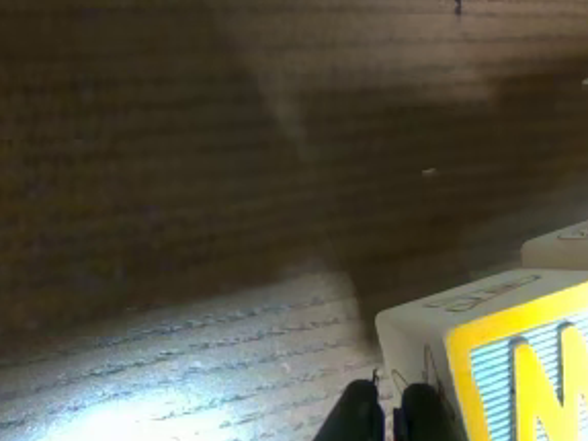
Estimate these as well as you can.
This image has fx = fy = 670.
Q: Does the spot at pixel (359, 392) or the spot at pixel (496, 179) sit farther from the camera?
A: The spot at pixel (496, 179).
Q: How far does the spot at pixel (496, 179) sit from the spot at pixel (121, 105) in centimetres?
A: Estimated: 7.4 cm.
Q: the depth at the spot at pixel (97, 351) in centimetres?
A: Somewhere near 11.1 cm.
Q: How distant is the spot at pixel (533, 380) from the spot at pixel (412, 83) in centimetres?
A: Close to 6.0 cm.
